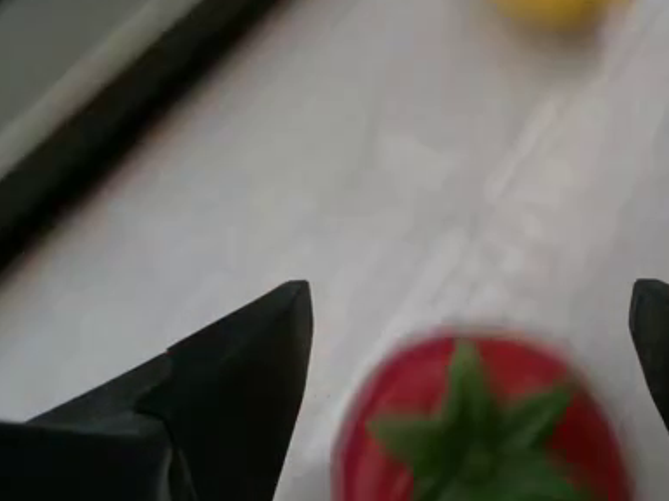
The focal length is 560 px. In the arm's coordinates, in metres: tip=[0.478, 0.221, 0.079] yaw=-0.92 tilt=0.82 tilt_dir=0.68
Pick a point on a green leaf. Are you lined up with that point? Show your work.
Green leaf: at (536, 413)
Going straight down, the gripper lands at: (459, 379)
Offset right in the picture ≈ 0.012 m
Offset up in the picture ≈ -0.019 m
Picture right, in the arm's axes = (cos(yaw), sin(yaw)) = (cos(-0.92), sin(-0.92)) = (0.606, -0.796)
Picture up, in the arm's axes = (-sin(yaw), cos(yaw)) = (0.796, 0.606)
Move = offset right × picture right + offset up × picture up = 0.012 × (0.606, -0.796) + (-0.019) × (0.796, 0.606) = (-0.008, -0.021) m
Goal = tip + move = (0.478, 0.221) + (-0.008, -0.021) = (0.470, 0.200) m
Length of the move = √((-0.008)² + (-0.021)²) = 0.022 m
Lined up (within 0.02 m)? 0.022 ≥ 0.02, so no
